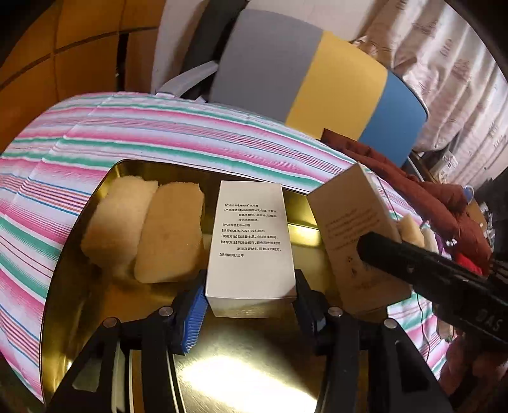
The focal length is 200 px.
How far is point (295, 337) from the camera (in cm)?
15.6
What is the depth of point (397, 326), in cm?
5.8
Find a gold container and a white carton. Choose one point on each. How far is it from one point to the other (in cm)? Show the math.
Gold container: at (95, 317), depth: about 11.2 cm
White carton: at (250, 238), depth: about 12.0 cm
Offset in the image plane: about 15.0 cm
Depth offset = 12.0 - 11.2 = 0.8 cm
Distance = sqrt(offset in the image plane^2 + depth offset^2) = sqrt(15.0^2 + 0.8^2) = 15.0 cm
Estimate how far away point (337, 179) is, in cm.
12.2
